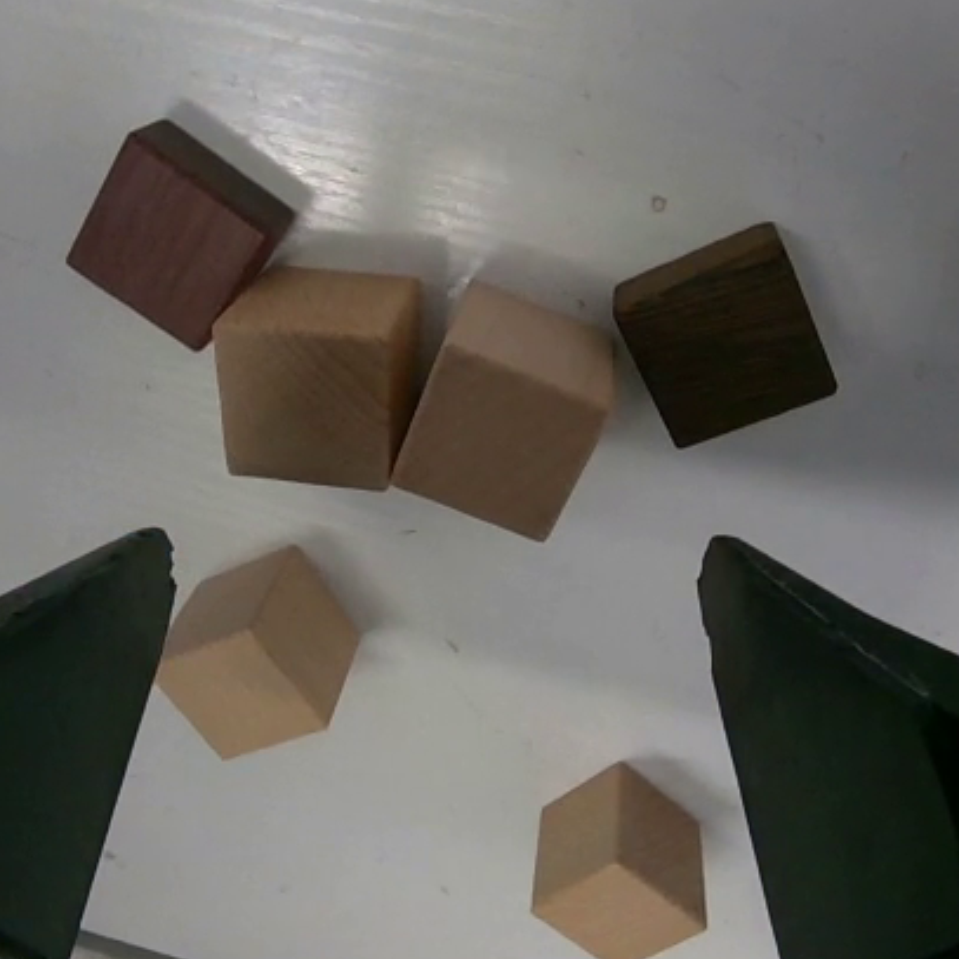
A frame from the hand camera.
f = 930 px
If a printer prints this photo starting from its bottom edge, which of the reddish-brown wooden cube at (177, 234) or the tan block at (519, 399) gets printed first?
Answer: the tan block
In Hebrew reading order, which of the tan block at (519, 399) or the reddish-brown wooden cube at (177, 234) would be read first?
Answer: the tan block
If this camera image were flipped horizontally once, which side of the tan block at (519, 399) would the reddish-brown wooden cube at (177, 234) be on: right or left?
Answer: right
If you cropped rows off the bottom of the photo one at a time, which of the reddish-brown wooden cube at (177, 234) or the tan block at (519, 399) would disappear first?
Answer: the tan block
